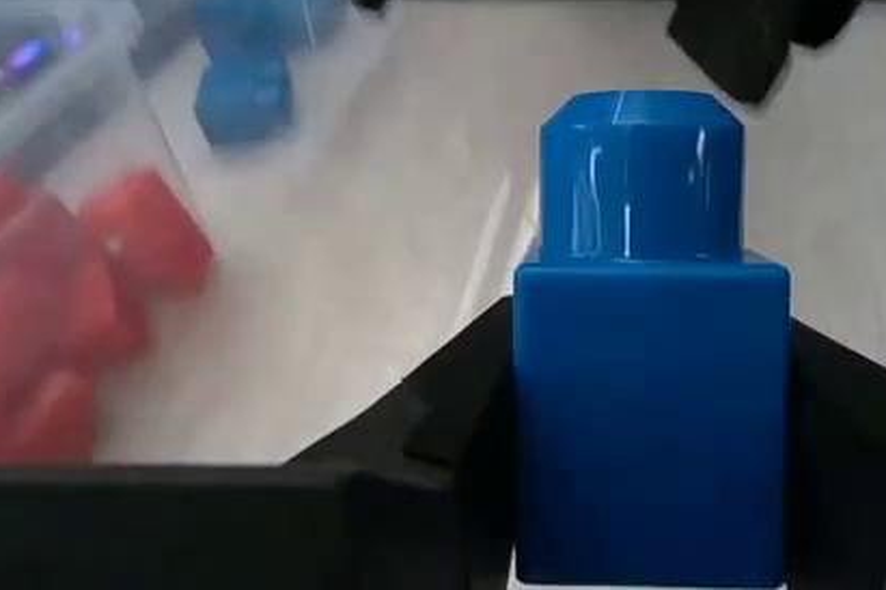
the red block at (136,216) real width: 43 mm
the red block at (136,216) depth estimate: 335 mm
